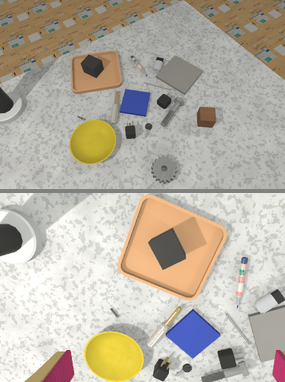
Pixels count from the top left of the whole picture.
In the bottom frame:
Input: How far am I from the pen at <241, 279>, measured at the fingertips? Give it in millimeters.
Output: 292 millimeters.
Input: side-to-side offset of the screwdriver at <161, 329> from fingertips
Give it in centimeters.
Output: Left 2.1 centimeters.
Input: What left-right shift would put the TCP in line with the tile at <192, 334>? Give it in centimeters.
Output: Right 3.7 centimeters.
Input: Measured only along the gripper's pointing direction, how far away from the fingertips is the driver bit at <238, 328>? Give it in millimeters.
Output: 274 millimeters.
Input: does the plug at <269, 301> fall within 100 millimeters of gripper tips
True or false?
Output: False.
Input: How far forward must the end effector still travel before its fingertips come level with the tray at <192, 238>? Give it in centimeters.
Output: 27.4 centimeters.
